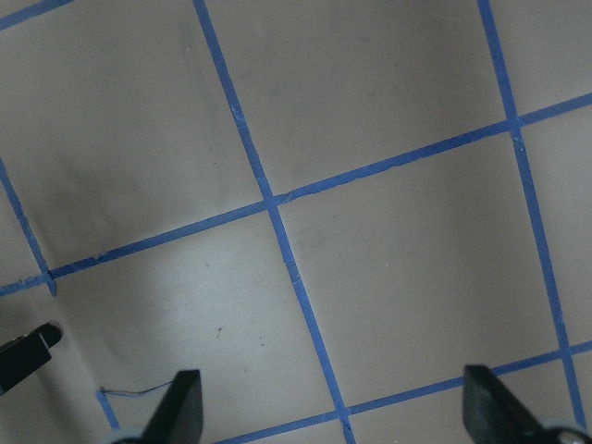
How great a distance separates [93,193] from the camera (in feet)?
1.40

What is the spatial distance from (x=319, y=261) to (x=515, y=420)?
1.053ft

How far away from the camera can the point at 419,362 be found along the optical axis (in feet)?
1.47

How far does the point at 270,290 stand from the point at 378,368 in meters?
0.14

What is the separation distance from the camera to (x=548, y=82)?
1.272 feet

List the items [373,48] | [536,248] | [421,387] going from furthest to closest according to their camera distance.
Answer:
[421,387], [536,248], [373,48]

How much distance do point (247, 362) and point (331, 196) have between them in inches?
7.81

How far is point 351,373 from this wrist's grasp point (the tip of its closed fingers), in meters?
0.31

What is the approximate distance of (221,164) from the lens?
0.41m

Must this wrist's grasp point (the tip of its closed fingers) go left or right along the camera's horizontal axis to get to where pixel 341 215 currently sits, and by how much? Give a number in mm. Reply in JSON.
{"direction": "right", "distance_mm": 29}

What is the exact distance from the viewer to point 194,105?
1.327 ft

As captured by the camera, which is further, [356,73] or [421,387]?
[421,387]

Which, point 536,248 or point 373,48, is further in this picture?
point 536,248

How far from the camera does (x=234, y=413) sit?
1.535ft

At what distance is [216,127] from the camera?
1.337ft

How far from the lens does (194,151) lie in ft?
1.35

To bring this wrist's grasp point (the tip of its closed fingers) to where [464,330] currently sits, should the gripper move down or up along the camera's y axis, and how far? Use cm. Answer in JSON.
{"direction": "down", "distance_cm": 5.4}

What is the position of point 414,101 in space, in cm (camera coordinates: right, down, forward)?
(10.5, -10.9, 39.6)

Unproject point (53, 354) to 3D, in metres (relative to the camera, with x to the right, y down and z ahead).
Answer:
(-0.269, 0.147, 0.462)

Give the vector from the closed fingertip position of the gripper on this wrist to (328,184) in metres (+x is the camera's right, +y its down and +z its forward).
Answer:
(0.016, -0.094, 0.255)

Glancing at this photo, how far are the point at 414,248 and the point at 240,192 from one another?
18.0cm

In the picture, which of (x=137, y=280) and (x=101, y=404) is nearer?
(x=137, y=280)

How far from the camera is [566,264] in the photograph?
42.0 centimetres

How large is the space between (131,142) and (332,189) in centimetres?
19.9

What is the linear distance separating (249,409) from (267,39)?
0.38 meters

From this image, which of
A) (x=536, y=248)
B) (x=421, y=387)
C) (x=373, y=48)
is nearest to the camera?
(x=373, y=48)

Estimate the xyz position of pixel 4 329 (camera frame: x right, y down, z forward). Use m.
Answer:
(-0.321, 0.119, 0.458)
